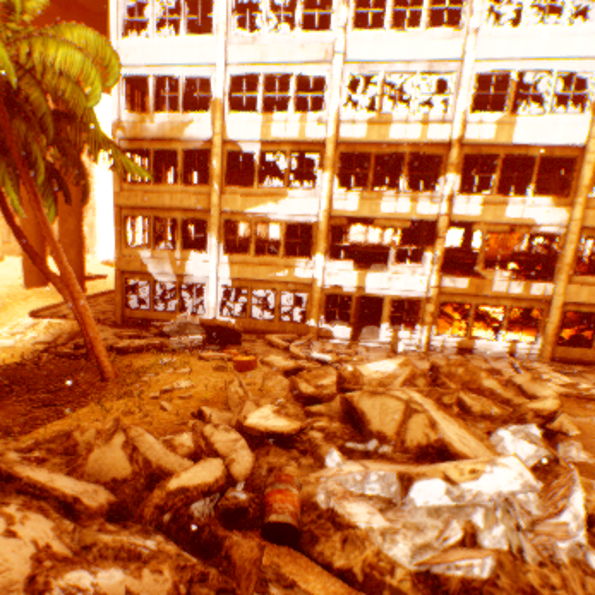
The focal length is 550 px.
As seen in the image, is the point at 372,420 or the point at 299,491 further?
the point at 372,420

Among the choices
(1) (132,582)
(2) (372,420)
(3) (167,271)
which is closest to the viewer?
(1) (132,582)

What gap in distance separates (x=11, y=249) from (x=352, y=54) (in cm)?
5477

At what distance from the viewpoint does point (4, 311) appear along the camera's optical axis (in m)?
32.1

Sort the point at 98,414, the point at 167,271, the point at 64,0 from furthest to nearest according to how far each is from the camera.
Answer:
1. the point at 64,0
2. the point at 167,271
3. the point at 98,414

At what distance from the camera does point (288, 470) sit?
29.3ft

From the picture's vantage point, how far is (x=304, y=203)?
25833 millimetres

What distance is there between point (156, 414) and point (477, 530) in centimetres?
693

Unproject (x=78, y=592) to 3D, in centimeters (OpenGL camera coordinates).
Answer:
(-214, -287, -473)

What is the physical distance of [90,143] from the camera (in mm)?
17476

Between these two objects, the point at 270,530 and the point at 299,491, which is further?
the point at 299,491

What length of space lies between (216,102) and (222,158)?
229cm

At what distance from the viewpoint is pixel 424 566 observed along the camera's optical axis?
670cm

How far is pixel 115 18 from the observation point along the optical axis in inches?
1018

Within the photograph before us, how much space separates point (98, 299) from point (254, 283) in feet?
44.3

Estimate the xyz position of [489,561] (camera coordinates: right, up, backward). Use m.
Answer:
(2.20, -3.07, -6.25)

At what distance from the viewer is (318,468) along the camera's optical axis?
365 inches

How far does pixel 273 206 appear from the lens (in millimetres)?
25997

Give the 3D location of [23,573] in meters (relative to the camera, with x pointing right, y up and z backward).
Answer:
(-2.67, -2.68, -4.69)

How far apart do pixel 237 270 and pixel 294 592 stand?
2084 cm

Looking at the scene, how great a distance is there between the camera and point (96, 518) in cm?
636

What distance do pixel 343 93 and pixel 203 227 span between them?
61.6ft

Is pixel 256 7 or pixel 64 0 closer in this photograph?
pixel 256 7
